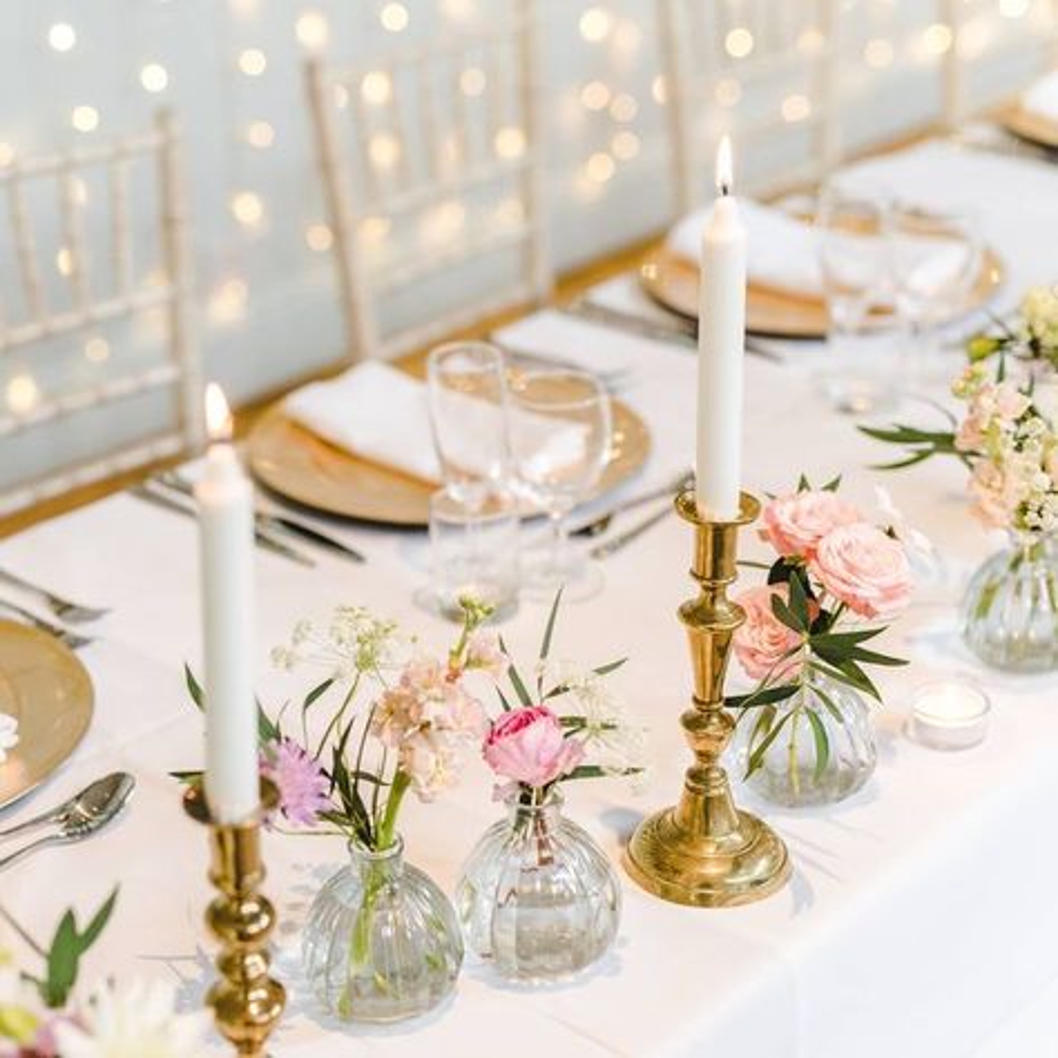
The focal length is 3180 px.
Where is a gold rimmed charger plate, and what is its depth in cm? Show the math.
Pixel: (380, 483)
Edges: (251, 469), (648, 451)
Size in the image = √((648 - 251)² + (469 - 451)²) = 397 px
True size ≈ 29.6 cm
Depth = focal length × true size / size in the image = 3180 × 29.6 / 397 = 237.1 cm
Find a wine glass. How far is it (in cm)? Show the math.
Pixel: (559, 467)
Edges: (559, 367), (563, 597)
Size in the image = √((563 - 559)² + (597 - 367)²) = 230 px
True size ≈ 16.0 cm
Depth = focal length × true size / size in the image = 3180 × 16.0 / 230 = 221.2 cm
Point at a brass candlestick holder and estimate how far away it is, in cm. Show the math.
Pixel: (706, 804)
Edges: (693, 496), (706, 902)
Size in the image = √((706 - 693)² + (902 - 496)²) = 406 px
True size ≈ 23.8 cm
Depth = focal length × true size / size in the image = 3180 × 23.8 / 406 = 186.4 cm
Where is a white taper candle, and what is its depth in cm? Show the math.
Pixel: (226, 621)
Edges: (213, 385), (235, 822)
Size in the image = √((235 - 213)² + (822 - 385)²) = 438 px
True size ≈ 20.6 cm
Depth = focal length × true size / size in the image = 3180 × 20.6 / 438 = 149.6 cm
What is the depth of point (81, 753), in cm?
203.5
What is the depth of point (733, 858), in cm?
187.0
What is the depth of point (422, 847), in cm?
192.2
